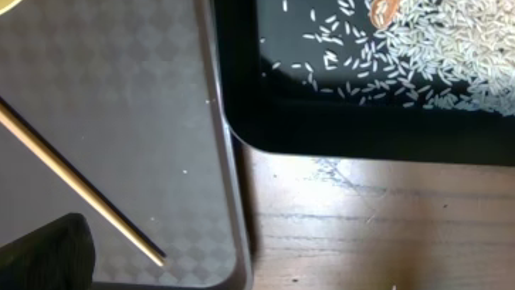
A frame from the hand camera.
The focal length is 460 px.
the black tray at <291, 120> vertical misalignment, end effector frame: 52 millimeters down
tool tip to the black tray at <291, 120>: 164 millimeters
